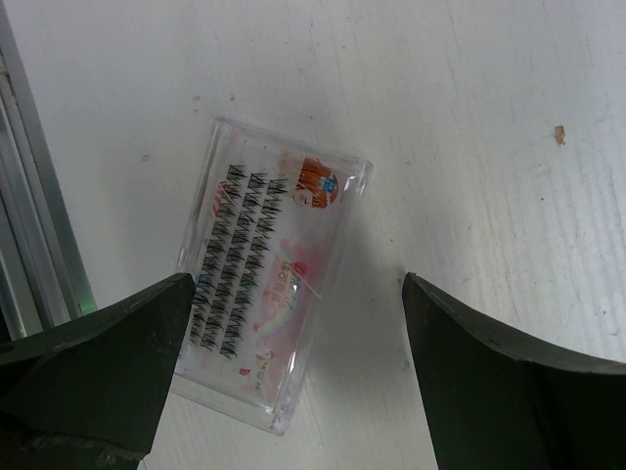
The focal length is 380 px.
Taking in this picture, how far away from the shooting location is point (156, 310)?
11.7 centimetres

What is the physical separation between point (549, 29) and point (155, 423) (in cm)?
18.5

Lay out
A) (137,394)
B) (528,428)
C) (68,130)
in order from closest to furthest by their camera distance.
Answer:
(528,428), (137,394), (68,130)

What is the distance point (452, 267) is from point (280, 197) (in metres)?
0.07

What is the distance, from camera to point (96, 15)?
0.16 metres

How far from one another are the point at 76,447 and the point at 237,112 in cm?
12.3

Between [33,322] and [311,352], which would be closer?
[311,352]

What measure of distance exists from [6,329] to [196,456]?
0.371ft

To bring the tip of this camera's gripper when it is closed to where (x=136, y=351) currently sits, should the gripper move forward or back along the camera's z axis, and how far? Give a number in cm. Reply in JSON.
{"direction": "back", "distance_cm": 4.6}

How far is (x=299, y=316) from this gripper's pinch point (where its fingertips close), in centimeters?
1.8

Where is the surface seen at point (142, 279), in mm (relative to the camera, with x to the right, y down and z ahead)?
(-77, 17, 171)

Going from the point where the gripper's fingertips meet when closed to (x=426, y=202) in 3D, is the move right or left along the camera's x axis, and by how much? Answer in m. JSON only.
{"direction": "right", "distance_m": 0.049}

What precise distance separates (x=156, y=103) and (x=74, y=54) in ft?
0.14

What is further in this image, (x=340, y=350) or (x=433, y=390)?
(x=340, y=350)

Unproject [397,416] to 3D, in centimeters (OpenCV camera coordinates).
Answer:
(3.5, 7.3, 15.8)

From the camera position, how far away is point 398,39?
5.53 inches

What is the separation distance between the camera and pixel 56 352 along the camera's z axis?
0.07m

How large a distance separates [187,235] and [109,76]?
0.07 m

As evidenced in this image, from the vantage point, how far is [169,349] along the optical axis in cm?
12.8

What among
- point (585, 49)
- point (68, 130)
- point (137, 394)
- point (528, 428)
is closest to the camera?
point (528, 428)

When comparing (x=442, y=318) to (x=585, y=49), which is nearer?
(x=442, y=318)

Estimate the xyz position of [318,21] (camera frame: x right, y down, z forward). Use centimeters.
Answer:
(0.2, -8.3, 14.4)

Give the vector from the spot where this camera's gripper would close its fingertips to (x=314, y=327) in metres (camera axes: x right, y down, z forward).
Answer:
(0.007, 0.019, 0.010)

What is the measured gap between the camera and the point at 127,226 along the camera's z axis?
16.9cm

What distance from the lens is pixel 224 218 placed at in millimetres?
160

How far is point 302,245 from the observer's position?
15.6 centimetres

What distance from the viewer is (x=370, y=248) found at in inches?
5.95
